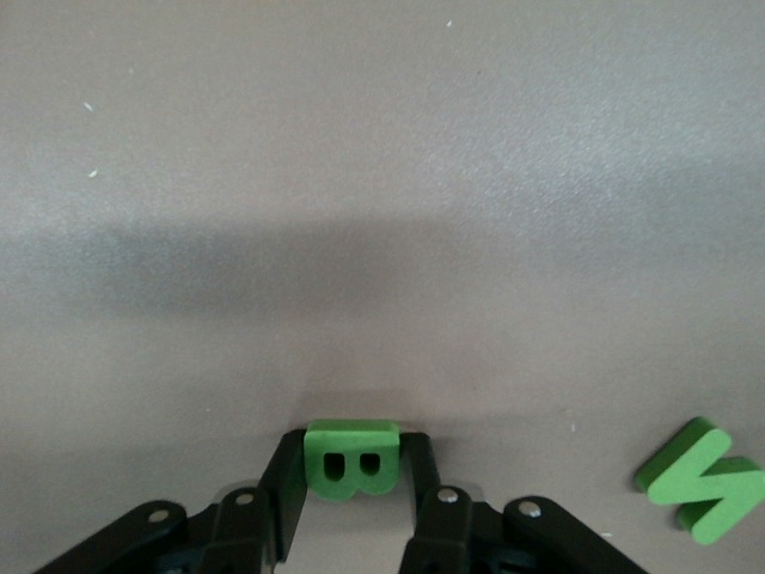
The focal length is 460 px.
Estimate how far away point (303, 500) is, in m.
0.155
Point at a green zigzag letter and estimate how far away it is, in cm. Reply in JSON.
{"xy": [703, 482], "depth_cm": 14.7}
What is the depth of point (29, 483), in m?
0.164
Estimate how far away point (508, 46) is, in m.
0.138
